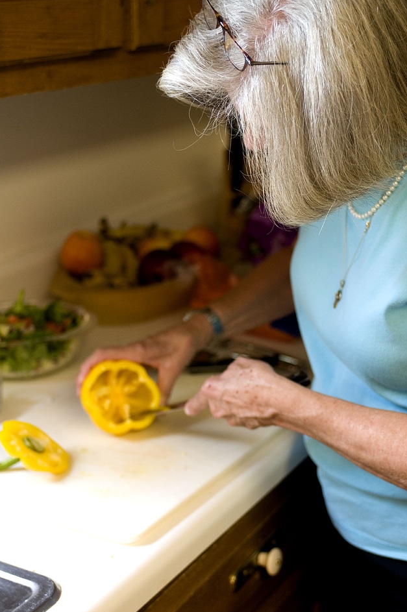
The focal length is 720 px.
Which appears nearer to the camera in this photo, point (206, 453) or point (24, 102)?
point (206, 453)

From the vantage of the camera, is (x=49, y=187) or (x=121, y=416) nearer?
(x=121, y=416)

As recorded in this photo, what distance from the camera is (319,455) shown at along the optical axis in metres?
1.07

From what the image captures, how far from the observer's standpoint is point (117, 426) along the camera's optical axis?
109cm

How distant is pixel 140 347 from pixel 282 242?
1.92 feet

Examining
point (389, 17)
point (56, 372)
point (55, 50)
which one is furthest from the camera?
point (56, 372)

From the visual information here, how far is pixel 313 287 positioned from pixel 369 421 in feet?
0.77

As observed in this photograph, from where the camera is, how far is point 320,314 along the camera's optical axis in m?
1.01

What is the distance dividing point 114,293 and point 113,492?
1.85 feet

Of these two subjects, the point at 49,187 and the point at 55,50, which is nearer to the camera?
the point at 55,50

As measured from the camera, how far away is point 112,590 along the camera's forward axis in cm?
79

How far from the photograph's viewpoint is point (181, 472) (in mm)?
1010

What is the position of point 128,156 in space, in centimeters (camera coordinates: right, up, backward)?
(-17, 34, -165)

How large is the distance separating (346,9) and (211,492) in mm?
622

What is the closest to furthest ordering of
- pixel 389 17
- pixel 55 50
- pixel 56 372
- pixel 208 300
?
pixel 389 17 → pixel 55 50 → pixel 56 372 → pixel 208 300

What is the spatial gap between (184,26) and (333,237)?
0.46 metres

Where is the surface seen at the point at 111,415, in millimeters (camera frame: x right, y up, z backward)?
(-141, -169, -1112)

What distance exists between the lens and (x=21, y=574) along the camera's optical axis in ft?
2.63

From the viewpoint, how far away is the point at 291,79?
0.73 m

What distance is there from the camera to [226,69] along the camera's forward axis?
31.3 inches

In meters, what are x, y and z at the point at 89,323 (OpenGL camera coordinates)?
(-0.21, -0.03, -1.32)

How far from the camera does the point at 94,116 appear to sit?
5.02ft

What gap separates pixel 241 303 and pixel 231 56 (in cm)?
58
